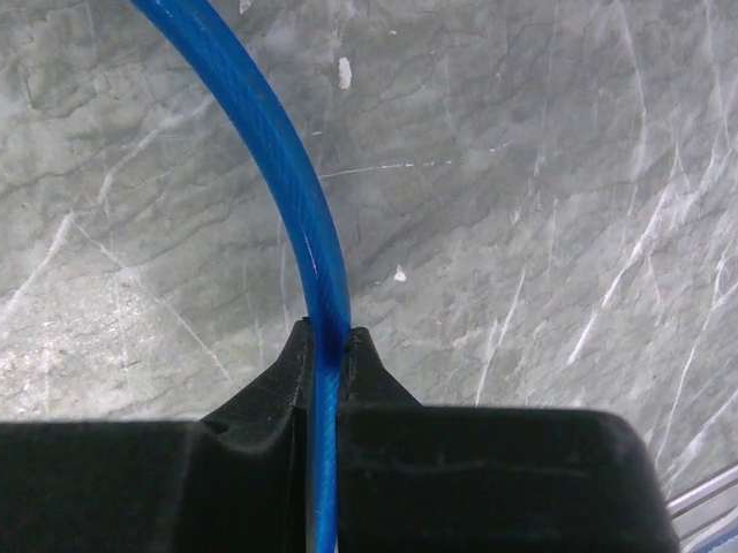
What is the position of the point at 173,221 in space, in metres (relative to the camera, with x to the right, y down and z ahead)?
(-0.055, -0.015, 0.139)

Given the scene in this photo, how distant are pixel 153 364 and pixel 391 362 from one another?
8.2cm

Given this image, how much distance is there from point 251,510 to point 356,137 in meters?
0.119

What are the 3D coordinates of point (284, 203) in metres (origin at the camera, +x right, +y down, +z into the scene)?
(-0.022, -0.019, 0.130)

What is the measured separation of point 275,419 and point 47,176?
9.4 cm

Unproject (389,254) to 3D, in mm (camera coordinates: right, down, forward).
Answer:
(7, -8, 168)

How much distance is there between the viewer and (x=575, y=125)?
17.4cm

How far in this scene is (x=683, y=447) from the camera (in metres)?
0.282

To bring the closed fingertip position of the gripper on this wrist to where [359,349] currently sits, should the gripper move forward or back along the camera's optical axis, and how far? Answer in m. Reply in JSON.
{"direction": "back", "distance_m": 0.028}

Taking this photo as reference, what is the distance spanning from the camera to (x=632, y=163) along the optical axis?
0.623ft

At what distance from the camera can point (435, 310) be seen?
0.603 feet

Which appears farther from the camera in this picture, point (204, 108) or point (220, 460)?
point (204, 108)

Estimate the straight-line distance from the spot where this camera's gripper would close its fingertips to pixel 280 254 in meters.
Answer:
0.031

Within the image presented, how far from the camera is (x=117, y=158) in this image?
0.421 ft

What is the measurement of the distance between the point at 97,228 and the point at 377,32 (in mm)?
94

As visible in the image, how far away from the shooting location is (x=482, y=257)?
0.597 ft

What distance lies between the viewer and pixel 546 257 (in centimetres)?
19.3

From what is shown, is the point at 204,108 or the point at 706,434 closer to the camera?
the point at 204,108

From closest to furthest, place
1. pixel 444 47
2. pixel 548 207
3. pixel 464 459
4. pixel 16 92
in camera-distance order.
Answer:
pixel 464 459 < pixel 16 92 < pixel 444 47 < pixel 548 207

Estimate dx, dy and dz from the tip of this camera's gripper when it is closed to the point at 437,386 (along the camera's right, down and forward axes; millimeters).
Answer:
(36, 26, 50)

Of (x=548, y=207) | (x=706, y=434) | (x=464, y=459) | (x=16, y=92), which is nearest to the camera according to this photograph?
(x=464, y=459)

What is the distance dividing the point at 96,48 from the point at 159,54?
14 mm

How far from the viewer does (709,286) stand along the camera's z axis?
0.772 ft

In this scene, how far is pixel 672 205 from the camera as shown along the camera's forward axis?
206mm

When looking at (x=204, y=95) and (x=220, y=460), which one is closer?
(x=220, y=460)

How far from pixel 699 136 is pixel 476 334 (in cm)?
11.7

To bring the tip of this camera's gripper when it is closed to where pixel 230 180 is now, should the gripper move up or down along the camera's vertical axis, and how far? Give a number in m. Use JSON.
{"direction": "up", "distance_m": 0.045}
